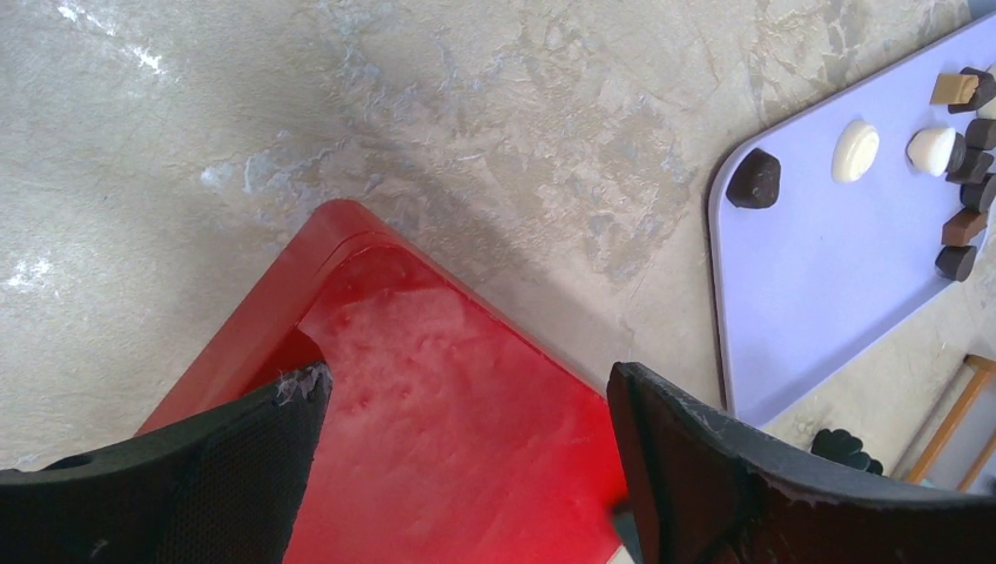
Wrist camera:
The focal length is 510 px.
Operator: Do you need to move left to be aligned with the chocolate seen at (x=752, y=190)?
Robot: no
Operator: Do you need to move left to be aligned with the tray seen at (x=825, y=275)?
Robot: no
